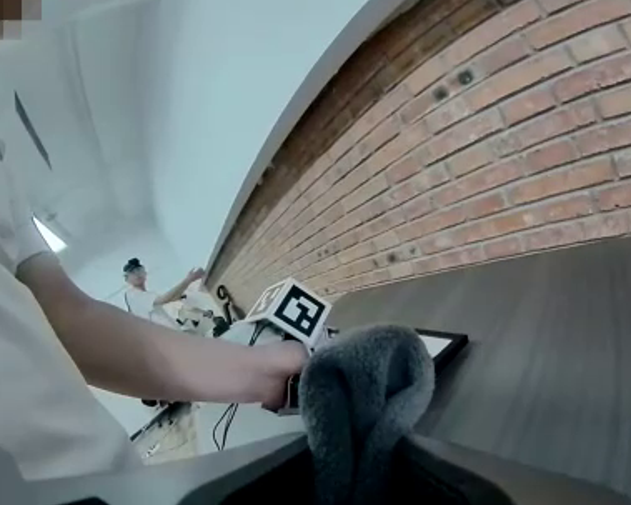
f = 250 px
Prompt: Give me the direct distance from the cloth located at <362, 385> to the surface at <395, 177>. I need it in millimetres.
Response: 764mm.

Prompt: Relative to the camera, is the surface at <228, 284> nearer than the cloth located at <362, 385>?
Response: No.

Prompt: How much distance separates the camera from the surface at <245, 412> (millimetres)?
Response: 576mm.

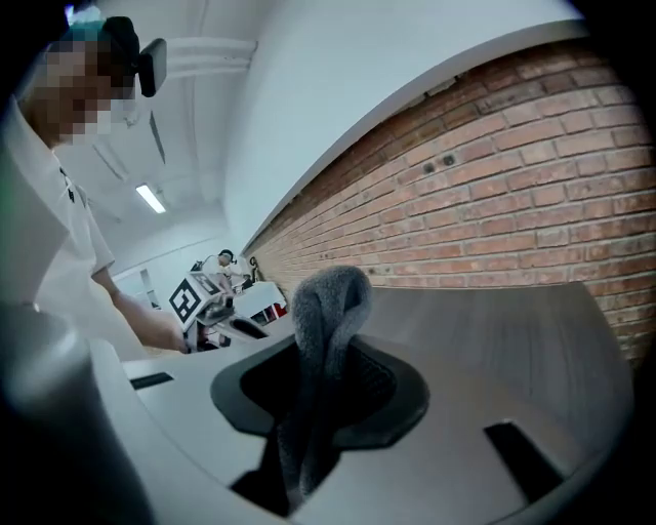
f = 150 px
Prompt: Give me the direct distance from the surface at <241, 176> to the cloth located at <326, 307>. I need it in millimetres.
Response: 2073mm.

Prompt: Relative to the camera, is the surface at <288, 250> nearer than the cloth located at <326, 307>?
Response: No.

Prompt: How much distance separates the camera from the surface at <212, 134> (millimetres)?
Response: 1566mm.

